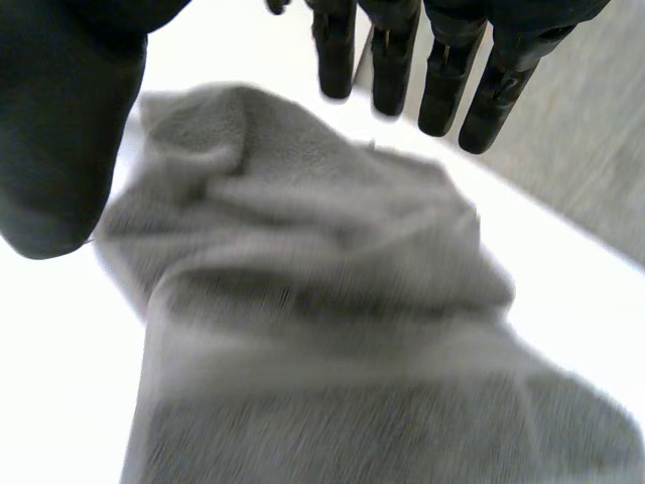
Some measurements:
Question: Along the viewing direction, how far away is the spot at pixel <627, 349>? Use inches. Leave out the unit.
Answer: 13.6

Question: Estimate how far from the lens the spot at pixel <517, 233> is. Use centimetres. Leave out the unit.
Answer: 48.6

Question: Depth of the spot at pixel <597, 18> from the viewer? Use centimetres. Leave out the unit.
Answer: 55.3

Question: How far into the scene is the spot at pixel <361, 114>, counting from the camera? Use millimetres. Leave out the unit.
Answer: 728

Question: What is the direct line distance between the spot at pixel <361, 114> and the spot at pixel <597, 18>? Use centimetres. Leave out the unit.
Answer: 36.8

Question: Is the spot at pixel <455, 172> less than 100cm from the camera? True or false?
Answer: True

